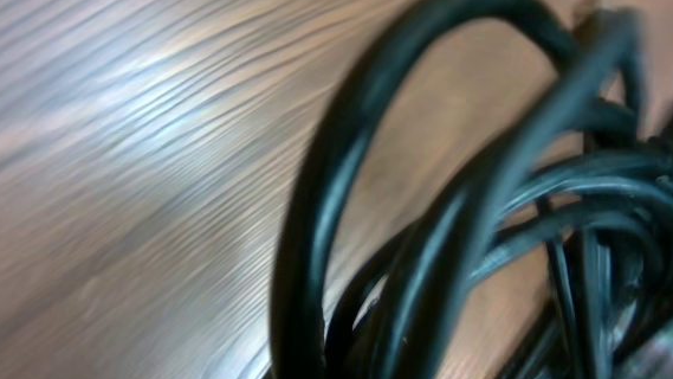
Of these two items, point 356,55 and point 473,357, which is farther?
point 473,357

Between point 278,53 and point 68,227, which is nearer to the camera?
point 68,227

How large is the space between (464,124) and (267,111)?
0.172 m

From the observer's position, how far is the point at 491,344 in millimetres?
339

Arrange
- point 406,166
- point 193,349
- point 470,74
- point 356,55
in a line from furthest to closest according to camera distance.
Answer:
point 470,74
point 406,166
point 356,55
point 193,349

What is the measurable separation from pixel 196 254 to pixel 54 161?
84 mm

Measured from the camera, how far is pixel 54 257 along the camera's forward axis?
0.197 metres

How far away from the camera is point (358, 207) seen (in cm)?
27.8

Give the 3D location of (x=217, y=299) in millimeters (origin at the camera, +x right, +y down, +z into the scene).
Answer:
(-71, 65, 233)

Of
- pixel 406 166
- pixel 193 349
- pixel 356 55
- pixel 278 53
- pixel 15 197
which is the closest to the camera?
pixel 15 197

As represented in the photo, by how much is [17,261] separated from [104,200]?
4.6 cm

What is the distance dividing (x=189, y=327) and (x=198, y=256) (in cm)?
4.1

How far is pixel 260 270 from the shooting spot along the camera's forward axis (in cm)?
24.5

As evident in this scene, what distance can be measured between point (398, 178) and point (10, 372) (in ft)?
0.812

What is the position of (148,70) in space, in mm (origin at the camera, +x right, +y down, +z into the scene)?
(-104, -66, 216)

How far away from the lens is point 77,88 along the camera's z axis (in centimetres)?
20.2

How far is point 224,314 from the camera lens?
0.235 metres

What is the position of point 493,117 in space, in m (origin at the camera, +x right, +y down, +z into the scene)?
(0.143, -0.065, 0.342)

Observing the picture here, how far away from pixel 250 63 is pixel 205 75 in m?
0.029

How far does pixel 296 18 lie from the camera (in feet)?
0.838

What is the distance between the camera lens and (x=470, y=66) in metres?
0.327

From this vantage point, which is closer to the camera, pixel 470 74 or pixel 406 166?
pixel 406 166

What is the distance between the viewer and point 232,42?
0.778ft
